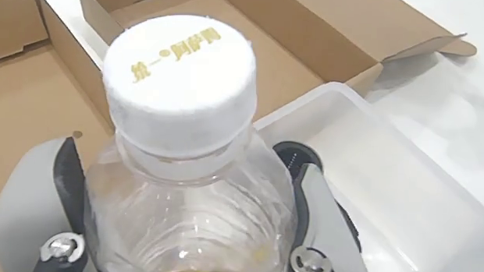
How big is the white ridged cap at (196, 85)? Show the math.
Physical span: about 3.3 cm
Opposite edges: (106, 89), (255, 83)
Apparent span = sqrt((255 - 106)^2 + (89 - 83)^2) = 149 px
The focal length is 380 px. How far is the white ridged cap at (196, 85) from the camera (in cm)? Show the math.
Depth = focal length * physical span / apparent span = 380 * 3.3 / 149 = 8.4 cm
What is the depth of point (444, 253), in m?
0.333
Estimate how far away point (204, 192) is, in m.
0.100
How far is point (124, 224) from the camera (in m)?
0.103
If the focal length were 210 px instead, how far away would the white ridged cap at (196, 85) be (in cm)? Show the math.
Depth = focal length * physical span / apparent span = 210 * 3.3 / 149 = 4.7 cm
